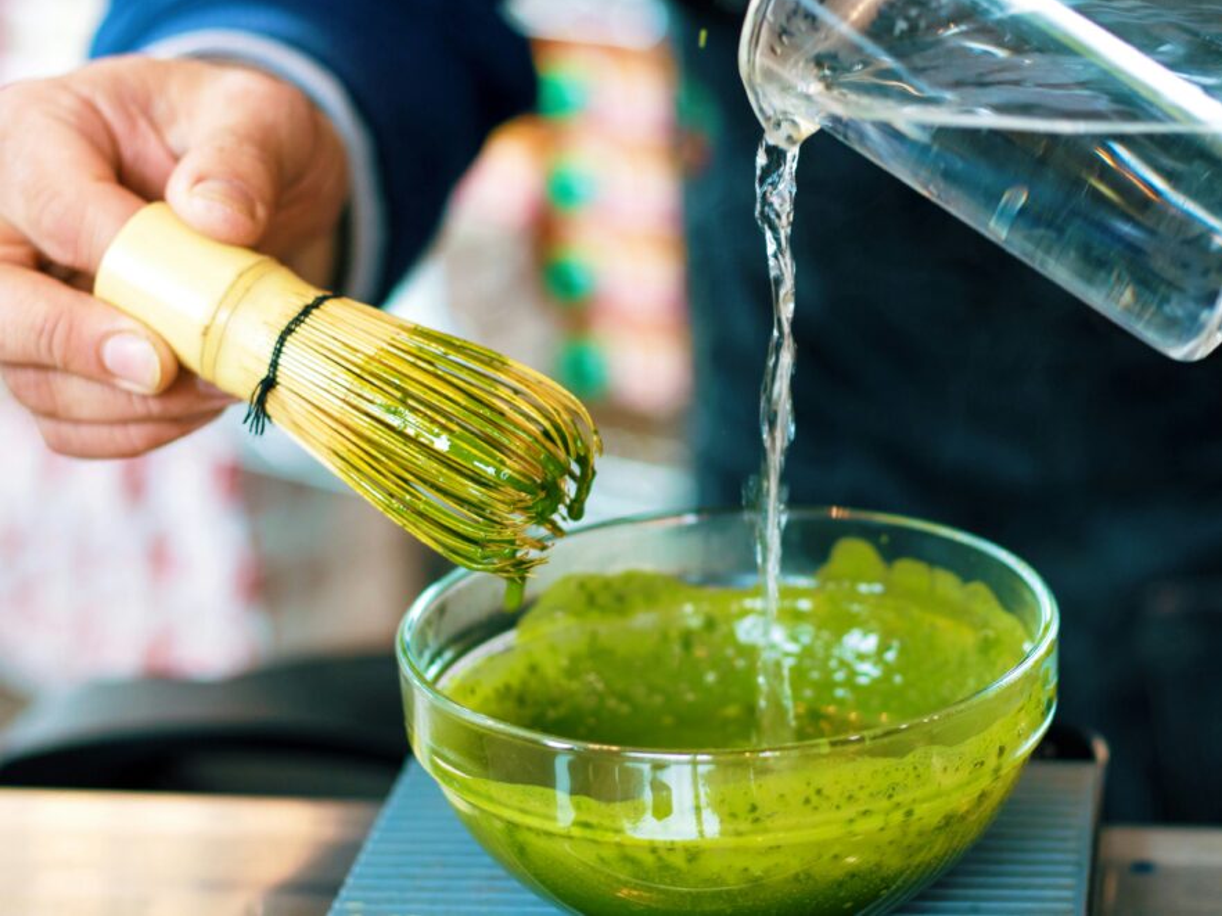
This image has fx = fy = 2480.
sensor-to-bamboo handle at (x=201, y=297) distance: 47.5 cm
closer one (the surface at (x=665, y=692), the surface at (x=372, y=670)): the surface at (x=665, y=692)
depth of the black thread on whisk at (x=269, y=381): 47.0 cm
